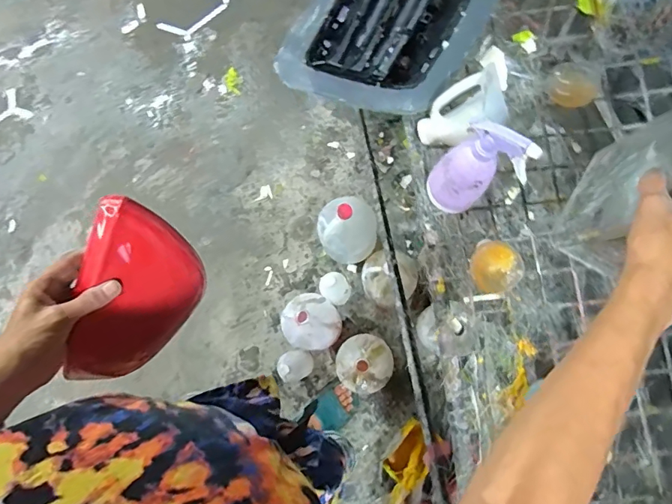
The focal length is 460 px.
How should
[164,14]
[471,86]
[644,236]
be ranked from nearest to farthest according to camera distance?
1. [644,236]
2. [471,86]
3. [164,14]

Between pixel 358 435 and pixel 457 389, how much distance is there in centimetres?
76.2

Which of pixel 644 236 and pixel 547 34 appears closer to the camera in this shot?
pixel 644 236

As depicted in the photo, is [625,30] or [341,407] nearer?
[625,30]

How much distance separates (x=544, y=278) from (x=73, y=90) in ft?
5.283

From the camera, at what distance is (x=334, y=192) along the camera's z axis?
1492 millimetres

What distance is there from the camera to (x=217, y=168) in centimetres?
154.6

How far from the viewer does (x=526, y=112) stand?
748 millimetres

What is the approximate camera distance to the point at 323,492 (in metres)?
0.557

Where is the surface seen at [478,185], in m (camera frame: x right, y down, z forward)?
(0.202, -0.093, 0.633)

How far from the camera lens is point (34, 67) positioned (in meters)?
1.622

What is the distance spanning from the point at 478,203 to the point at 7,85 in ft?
5.385

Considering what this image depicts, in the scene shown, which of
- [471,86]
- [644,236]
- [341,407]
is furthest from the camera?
[341,407]

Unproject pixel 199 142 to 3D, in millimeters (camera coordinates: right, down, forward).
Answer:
(-446, -363, 1559)

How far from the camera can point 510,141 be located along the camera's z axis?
0.543m

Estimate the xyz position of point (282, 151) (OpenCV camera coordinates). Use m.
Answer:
(-0.174, -0.332, 1.540)

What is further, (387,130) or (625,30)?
(387,130)

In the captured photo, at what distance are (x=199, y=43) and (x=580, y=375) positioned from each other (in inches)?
65.14

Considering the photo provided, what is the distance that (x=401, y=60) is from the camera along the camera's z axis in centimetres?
73.2

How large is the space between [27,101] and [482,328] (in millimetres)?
1653

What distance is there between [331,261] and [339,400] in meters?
0.410

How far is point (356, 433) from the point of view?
1.341m

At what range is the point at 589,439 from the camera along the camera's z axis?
313 mm
